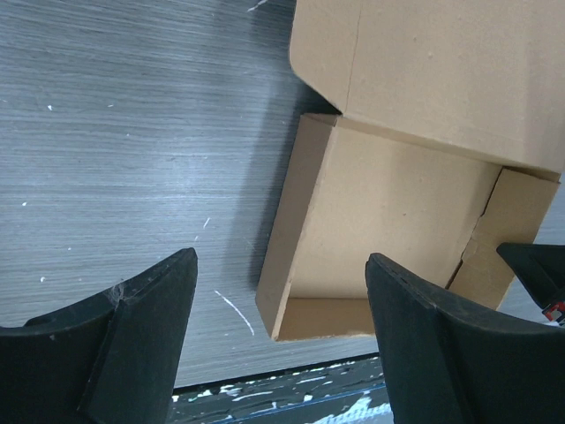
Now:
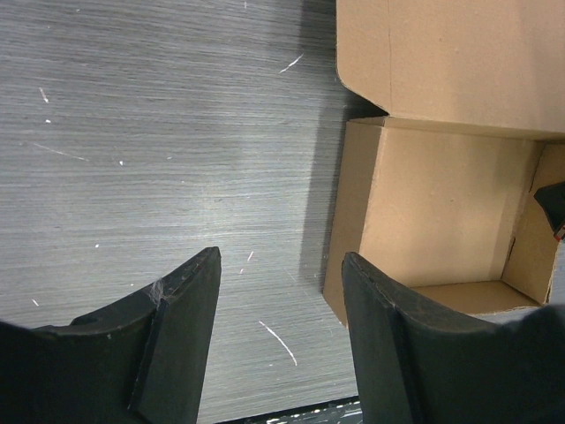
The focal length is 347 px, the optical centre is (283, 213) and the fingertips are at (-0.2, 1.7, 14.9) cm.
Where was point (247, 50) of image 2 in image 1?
out of view
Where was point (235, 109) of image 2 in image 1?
[192, 52]
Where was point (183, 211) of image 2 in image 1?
[128, 169]
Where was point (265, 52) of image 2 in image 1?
out of view
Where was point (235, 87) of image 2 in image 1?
[192, 24]
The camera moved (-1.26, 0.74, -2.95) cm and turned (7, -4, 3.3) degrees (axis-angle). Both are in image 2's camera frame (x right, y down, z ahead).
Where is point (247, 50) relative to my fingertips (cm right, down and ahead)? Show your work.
Same point in image 1: out of view, so can't triangulate
Depth by eye ≈ 27.3 cm
Right of the camera = (x - centre x) × depth / focal length = (247 - 283) × 27.3 / 347 = -2.8 cm
Down from the camera = (y - centre y) × depth / focal length = (50 - 213) × 27.3 / 347 = -12.8 cm
From the fingertips = (right, down, depth) - fingertips = (-2.8, -12.8, 27.3) - (-0.2, 1.7, 14.9) = (-2.6, -14.5, 12.4) cm
Is that point where the fingertips would close? no
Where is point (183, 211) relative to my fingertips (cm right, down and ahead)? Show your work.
Same point in image 1: (128, 169)
Lens distortion: small
With the camera's turn undone = (128, 169) rotated by (-7, 4, -3.3) degrees = (156, 220)
Parallax in x = 156 - 183 = -27 px
Pixels from centre = 156 - 283 = -127 px
Depth = (focal length × move right - pixels from centre × move ahead) / parallax = (347 × (-1.26) - (-127) × (-2.95)) / (-27) = (-437.22 - 374.65) / (-27) = -811.87 / (-27) = 30.1 cm
Right of the camera = (x - centre x) × depth / focal length = (183 - 283) × 30.1 / 347 = -8.7 cm
Down from the camera = (y - centre y) × depth / focal length = (211 - 213) × 30.1 / 347 = -0.2 cm
From the fingertips = (right, down, depth) - fingertips = (-8.7, -0.2, 30.1) - (-0.2, 1.7, 14.9) = (-8.5, -1.9, 15.2) cm
Is that point where the fingertips would close? no
